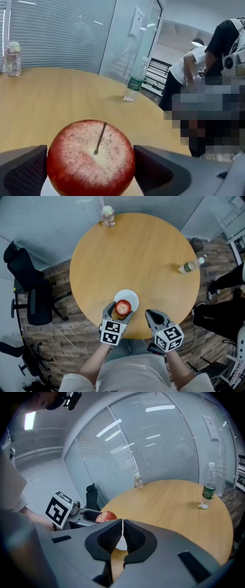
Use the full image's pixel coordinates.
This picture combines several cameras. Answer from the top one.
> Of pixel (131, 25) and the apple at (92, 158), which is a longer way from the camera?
Pixel (131, 25).
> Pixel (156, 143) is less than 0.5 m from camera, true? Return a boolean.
True
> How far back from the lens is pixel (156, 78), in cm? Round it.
Roughly 358 cm.
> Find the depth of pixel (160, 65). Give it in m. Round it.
Roughly 3.59 m.
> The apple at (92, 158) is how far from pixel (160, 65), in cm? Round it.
Roughly 392 cm.
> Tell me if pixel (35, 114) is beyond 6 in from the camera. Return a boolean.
True
